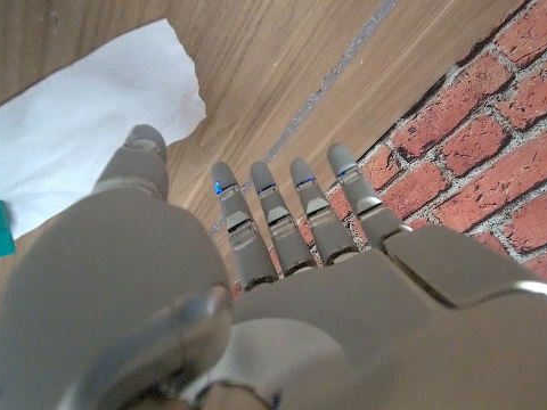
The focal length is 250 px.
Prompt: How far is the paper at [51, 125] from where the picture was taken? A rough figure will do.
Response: 15 centimetres.

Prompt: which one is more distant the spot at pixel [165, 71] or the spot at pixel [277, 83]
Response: The spot at pixel [277, 83].

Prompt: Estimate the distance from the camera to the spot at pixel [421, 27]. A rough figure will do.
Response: 29 centimetres.

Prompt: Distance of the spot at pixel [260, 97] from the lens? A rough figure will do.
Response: 23 centimetres.

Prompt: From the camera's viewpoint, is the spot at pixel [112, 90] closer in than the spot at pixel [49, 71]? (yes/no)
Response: No.

